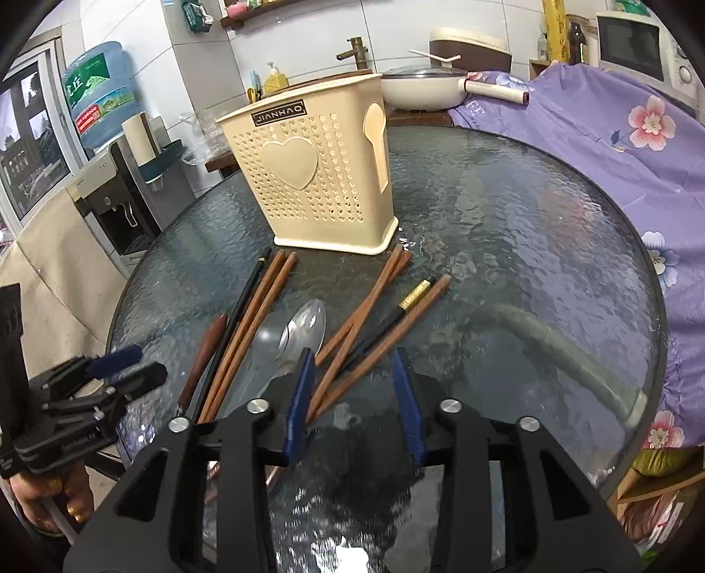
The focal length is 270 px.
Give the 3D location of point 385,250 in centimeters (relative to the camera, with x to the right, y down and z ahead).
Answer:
(3.1, -3.3, 25.6)

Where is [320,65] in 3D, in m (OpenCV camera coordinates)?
(-0.131, -0.912, 0.855)

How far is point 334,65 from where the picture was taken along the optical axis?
0.851 metres

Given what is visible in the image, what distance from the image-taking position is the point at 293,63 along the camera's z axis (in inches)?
33.34

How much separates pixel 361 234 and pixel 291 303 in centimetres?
8.8

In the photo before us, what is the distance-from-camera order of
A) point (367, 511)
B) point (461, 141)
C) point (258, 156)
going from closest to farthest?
point (367, 511)
point (258, 156)
point (461, 141)

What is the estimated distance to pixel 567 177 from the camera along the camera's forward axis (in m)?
0.303

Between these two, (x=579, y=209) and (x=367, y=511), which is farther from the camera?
(x=579, y=209)

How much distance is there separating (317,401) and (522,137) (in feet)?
2.327

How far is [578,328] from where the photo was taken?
6.08 inches

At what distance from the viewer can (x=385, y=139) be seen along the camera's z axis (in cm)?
21.5

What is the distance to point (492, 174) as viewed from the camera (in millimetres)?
331

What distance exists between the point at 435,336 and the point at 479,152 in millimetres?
376

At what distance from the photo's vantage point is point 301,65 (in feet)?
2.800

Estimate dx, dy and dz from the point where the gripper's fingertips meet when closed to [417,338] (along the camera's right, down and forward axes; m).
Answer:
(0.045, 0.002, 0.056)

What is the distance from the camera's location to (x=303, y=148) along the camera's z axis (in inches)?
7.52

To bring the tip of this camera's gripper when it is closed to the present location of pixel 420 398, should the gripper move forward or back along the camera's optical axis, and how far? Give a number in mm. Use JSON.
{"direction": "back", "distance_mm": 47}

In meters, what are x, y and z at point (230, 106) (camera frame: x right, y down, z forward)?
(-0.501, -0.730, 0.857)

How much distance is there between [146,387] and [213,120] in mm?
923

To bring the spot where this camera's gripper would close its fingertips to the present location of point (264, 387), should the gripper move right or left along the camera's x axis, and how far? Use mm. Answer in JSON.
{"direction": "left", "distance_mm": 64}

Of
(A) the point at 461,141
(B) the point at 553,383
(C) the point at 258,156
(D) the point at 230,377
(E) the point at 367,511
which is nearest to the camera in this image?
(E) the point at 367,511

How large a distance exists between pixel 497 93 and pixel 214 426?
0.797 metres

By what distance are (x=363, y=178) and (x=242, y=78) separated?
3.936 feet

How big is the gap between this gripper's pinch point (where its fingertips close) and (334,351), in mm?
61

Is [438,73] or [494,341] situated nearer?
[494,341]

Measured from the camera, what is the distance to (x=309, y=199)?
233 millimetres

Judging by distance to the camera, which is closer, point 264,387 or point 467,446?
point 467,446
